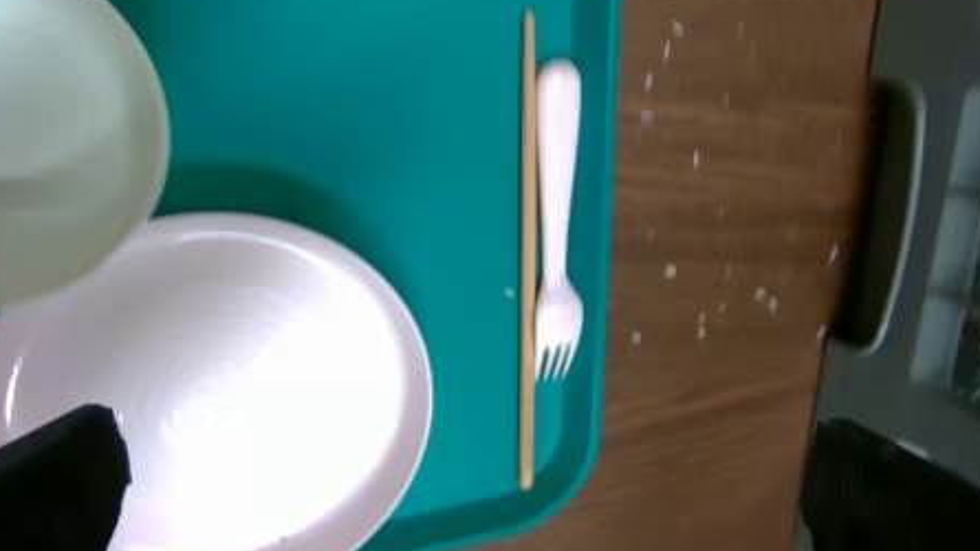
Question: In photo terms, if a rope tied to the teal tray at pixel [324, 14] is pulled leftwards, does the teal tray at pixel [324, 14] move toward the centre or away from the centre? Format: JSON
Answer: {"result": "away from the centre"}

Question: Where should a robot be, right or left of the teal tray at pixel [324, 14], to pull it away from the side edge of the picture it's nearest? Format: JSON
Answer: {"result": "right"}

